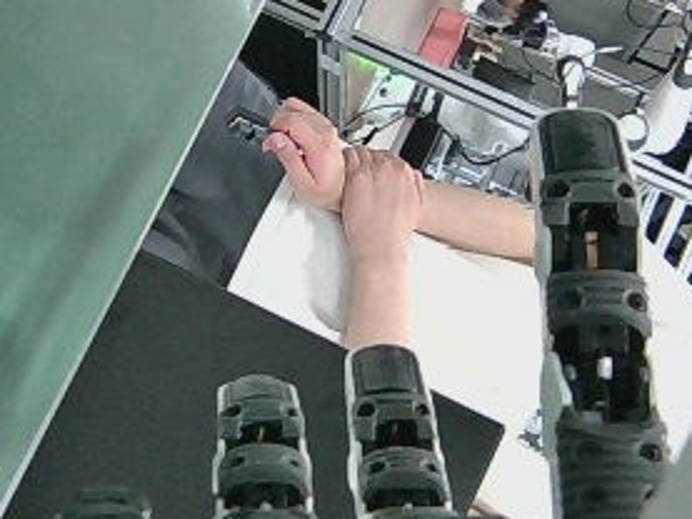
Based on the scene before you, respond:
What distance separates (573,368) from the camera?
0.183 m

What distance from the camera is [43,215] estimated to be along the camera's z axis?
209 mm

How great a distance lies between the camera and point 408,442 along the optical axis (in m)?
0.231

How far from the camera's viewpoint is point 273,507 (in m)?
0.209

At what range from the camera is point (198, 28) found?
243mm

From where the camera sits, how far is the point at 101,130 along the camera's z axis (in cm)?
21.6

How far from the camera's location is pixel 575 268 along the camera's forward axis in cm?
18.4

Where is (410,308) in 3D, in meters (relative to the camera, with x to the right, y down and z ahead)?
(0.065, 0.049, 1.171)

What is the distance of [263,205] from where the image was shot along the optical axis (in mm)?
1223

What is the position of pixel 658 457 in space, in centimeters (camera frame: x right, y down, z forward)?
(4.7, 3.0, 17.5)

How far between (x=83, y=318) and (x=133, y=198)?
0.030 meters

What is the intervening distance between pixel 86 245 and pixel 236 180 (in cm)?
100.2

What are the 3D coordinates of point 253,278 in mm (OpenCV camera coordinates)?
(-94, 19, 1182)

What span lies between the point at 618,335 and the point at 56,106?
9.8cm

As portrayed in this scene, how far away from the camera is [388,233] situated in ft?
3.841

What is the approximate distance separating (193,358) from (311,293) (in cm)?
57.1
